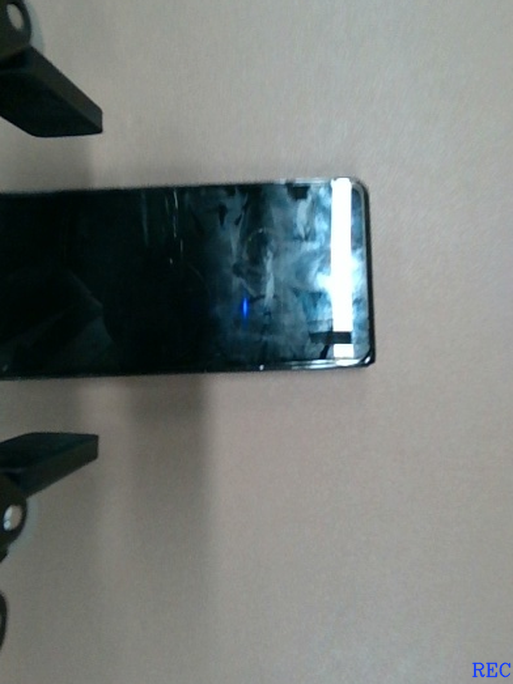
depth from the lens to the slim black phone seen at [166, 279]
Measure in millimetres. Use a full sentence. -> The slim black phone seen at [166, 279] lies at roughly 191 mm from the camera.
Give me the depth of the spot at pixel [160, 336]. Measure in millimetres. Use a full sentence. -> Looking through the camera, the spot at pixel [160, 336] is about 192 mm away.
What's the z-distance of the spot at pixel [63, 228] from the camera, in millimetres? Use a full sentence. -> The range from the camera to the spot at pixel [63, 228] is 192 mm.
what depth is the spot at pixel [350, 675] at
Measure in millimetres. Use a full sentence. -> The distance between the lens and the spot at pixel [350, 675] is 209 mm.
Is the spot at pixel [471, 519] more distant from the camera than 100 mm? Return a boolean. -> True
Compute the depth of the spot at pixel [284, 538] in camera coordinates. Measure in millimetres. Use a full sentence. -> Seen from the camera, the spot at pixel [284, 538] lies at a depth of 206 mm.
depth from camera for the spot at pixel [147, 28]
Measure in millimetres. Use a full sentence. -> Judging by eye, the spot at pixel [147, 28] is 197 mm from the camera.
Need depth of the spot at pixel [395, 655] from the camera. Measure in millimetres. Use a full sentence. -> The estimated depth of the spot at pixel [395, 655] from the camera is 207 mm.
